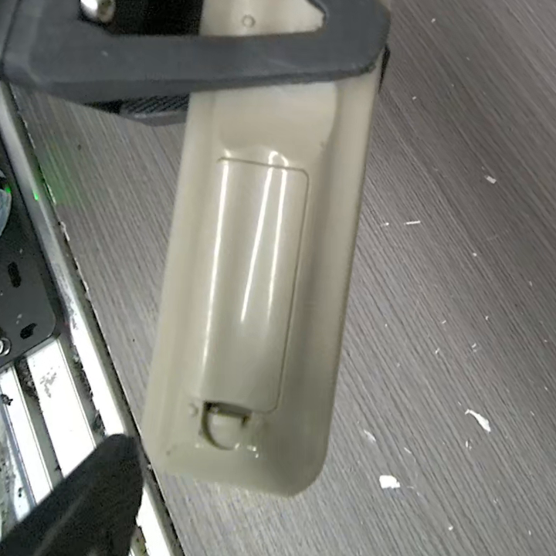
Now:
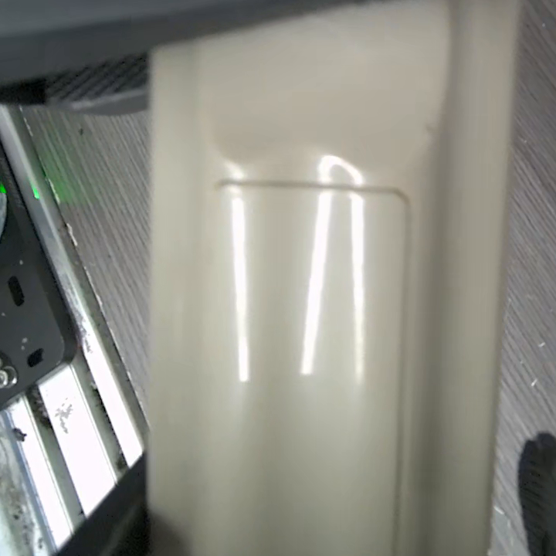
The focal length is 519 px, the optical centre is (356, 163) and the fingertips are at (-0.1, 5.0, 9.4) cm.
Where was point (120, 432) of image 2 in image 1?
[99, 398]
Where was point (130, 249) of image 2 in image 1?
[116, 243]
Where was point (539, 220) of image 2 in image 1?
[445, 228]
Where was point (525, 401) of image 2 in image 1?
[429, 364]
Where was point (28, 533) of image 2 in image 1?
[9, 483]
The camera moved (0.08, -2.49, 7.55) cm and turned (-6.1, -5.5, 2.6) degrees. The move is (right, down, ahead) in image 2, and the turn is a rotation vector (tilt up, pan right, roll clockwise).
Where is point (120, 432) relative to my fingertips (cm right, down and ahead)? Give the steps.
Same point in image 1: (99, 398)
Lens distortion: small
Without the rotation = (99, 398) rotated by (6.1, 5.5, -2.6) degrees = (176, 336)
Disparity in y = 336 - 432 = -96 px
Pixels from centre = 336 - 163 = 173 px
Depth = (focal length * move down - pixels from centre * move ahead) / disparity = (519 * (-2.49) - 173 * 7.55) / (-96) = (-1292.31 - 1306.15) / (-96) = -2598.46 / (-96) = 27.1 cm
Right of the camera ~ -12.3 cm
Down from the camera ~ 13.1 cm
Offset = (right, down, depth) - fingertips = (-12.3, 13.1, 27.1) - (-0.1, 5.0, 9.4) = (-12.2, 8.1, 17.7) cm
Between the fingers? no
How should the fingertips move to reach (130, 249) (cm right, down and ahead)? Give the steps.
Same point in image 1: (116, 243)
Lens distortion: small
Without the rotation = (116, 243) rotated by (6.1, 5.5, -2.6) degrees = (179, 194)
Disparity in y = 194 - 249 = -55 px
Pixels from centre = 194 - 163 = 31 px
Depth = (focal length * move down - pixels from centre * move ahead) / disparity = (519 * (-2.49) - 31 * 7.55) / (-55) = (-1292.31 - 234.05) / (-55) = -1526.36 / (-55) = 27.8 cm
Right of the camera ~ -12.1 cm
Down from the camera ~ 4.2 cm
Offset = (right, down, depth) - fingertips = (-12.1, 4.2, 27.8) - (-0.1, 5.0, 9.4) = (-12.0, -0.8, 18.4) cm
Between the fingers? no
